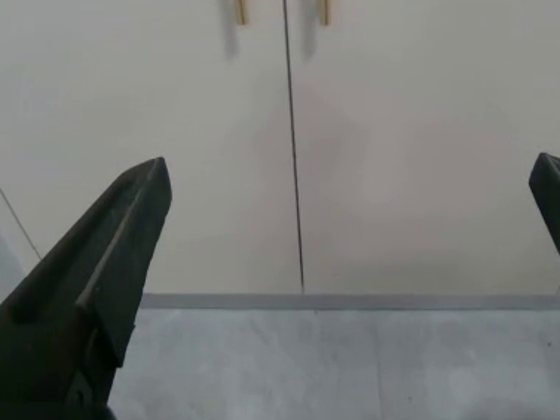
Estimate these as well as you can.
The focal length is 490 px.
Question: Depth-wise, which is further back, the surface at 355,336 or the surface at 271,245?
Answer: Of the two, the surface at 355,336 and the surface at 271,245, the farther is the surface at 355,336.

Question: Work out how far the surface at 184,166 is from the surface at 271,245. Answer in cm.
Answer: The Euclidean distance from the surface at 184,166 to the surface at 271,245 measures 17.5 centimetres.

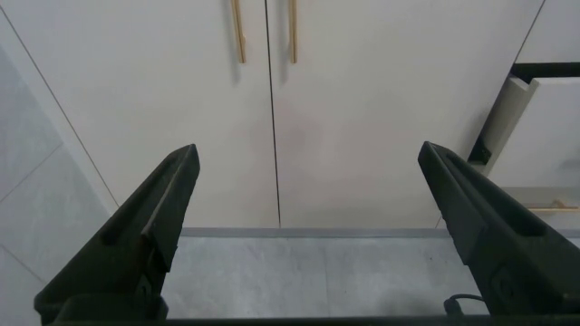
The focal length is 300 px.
Question: Depth-wise, which is further back, the surface at 432,98 or the surface at 89,199?
Answer: Of the two, the surface at 432,98 and the surface at 89,199, the farther is the surface at 89,199.

Question: Work out how far the surface at 111,57 is from the surface at 246,158. Answer in cm.
Answer: The Euclidean distance from the surface at 111,57 to the surface at 246,158 measures 29.2 centimetres.

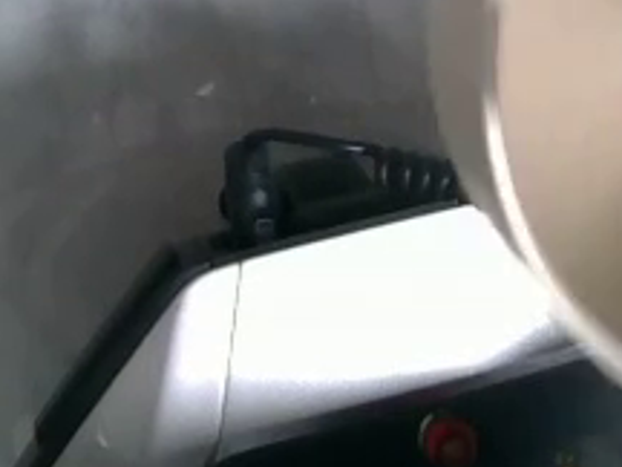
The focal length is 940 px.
Question: Work out how far the surface at 269,448 is from the surface at 355,180. Answer in cm.
Answer: The Euclidean distance from the surface at 269,448 to the surface at 355,180 measures 14.2 centimetres.

